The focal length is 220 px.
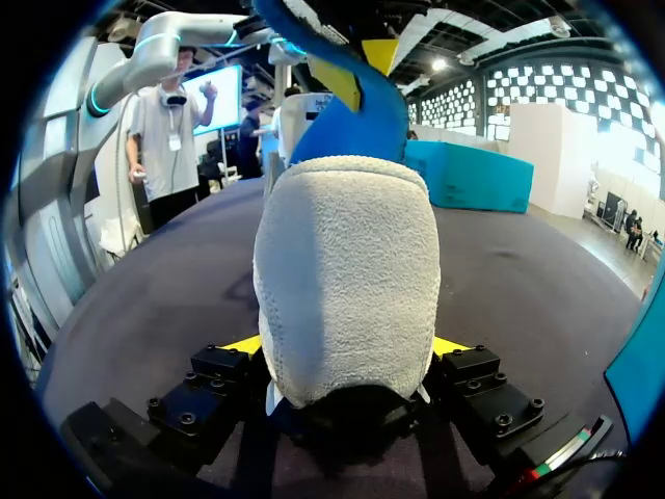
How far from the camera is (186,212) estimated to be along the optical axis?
47.2cm

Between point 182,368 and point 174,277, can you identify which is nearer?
point 182,368

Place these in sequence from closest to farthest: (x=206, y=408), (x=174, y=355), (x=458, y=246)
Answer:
(x=206, y=408) < (x=174, y=355) < (x=458, y=246)

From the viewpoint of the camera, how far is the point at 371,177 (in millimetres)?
65

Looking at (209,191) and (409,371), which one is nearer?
(409,371)

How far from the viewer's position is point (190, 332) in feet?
0.463

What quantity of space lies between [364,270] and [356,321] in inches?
0.58

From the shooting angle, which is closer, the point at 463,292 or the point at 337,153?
the point at 337,153

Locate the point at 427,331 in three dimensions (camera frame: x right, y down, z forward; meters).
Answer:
(0.027, 0.025, 0.067)

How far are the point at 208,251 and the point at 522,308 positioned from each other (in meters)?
0.389

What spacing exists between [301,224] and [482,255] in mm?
267

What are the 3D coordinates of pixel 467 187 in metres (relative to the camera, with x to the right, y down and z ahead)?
(0.255, -0.143, 0.398)

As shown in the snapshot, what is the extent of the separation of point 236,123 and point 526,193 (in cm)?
212.5

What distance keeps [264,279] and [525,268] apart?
298mm

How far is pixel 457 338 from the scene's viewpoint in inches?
5.53

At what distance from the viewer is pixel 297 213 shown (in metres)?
0.063

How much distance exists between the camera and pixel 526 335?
0.129 metres

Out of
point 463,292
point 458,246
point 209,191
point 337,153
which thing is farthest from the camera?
point 209,191

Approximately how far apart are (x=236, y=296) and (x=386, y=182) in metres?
0.178

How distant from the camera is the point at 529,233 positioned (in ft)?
1.044

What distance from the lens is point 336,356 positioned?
0.059m

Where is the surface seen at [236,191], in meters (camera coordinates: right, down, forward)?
(-0.368, -0.212, 0.642)

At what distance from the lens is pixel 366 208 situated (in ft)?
0.211
